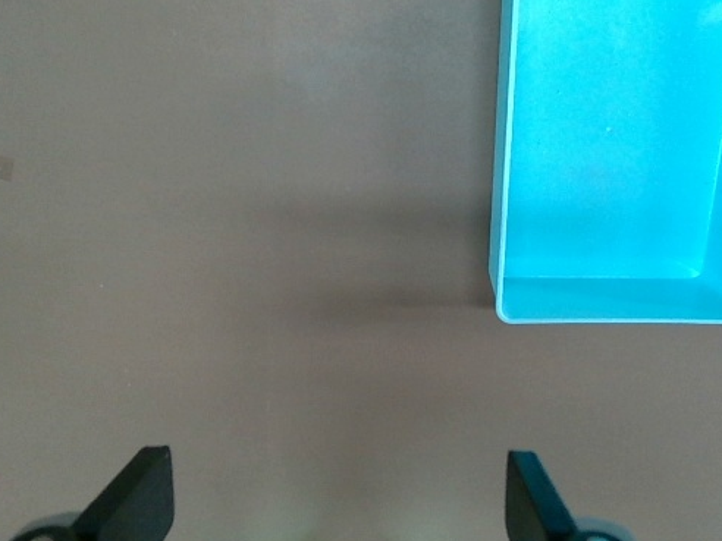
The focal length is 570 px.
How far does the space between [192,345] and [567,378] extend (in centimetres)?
40.5

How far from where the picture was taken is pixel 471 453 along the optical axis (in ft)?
2.098

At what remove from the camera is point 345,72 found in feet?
1.740

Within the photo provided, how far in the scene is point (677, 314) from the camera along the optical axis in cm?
48.4

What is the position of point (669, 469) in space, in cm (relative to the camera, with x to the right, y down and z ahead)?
(35.2, 22.7, 63.3)

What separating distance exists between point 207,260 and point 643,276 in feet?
1.467

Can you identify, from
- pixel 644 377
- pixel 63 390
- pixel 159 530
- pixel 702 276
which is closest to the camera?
pixel 159 530

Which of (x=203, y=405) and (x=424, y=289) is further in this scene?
(x=203, y=405)

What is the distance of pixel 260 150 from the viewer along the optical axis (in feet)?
1.823

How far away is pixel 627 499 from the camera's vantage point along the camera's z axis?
647mm

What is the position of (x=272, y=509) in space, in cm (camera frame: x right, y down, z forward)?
(-10.4, 28.1, 67.5)

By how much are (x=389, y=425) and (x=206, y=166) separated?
1.114 feet

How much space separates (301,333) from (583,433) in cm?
33.1

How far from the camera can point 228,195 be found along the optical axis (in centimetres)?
57.0

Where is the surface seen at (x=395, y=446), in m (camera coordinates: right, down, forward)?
(0.039, 0.198, 0.642)

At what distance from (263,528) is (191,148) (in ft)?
1.468

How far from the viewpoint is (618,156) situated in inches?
21.15

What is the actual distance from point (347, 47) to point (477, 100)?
13.2cm

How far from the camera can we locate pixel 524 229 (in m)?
0.563

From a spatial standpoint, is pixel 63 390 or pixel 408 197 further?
pixel 63 390

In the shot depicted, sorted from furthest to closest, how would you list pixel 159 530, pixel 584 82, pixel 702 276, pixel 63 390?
pixel 63 390 > pixel 702 276 > pixel 584 82 > pixel 159 530

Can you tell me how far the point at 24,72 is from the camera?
0.547 m

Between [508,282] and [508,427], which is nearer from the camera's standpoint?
[508,282]
